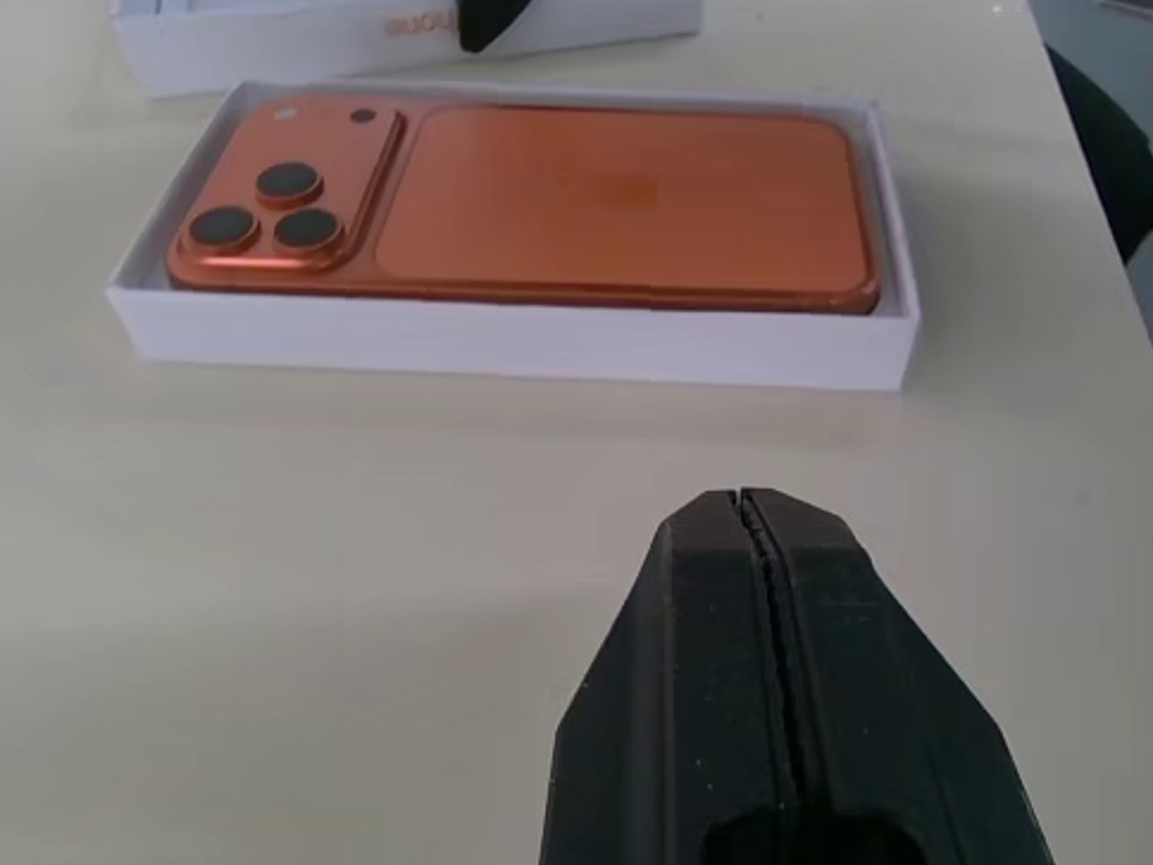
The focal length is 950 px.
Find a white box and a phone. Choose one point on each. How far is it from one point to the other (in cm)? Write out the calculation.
White box: pixel (737, 349), depth ≈ 20.2 cm
Phone: pixel (399, 196), depth ≈ 21.6 cm
Gap across the image ≈ 8.5 cm
Depth gap = 21.6 - 20.2 = 1.4 cm
Distance = sqrt(gap across the image^2 + depth gap^2) = sqrt(8.5^2 + 1.4^2) = 8.6 cm
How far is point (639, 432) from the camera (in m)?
0.202
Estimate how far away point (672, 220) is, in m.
0.214
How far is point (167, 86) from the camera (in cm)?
28.3
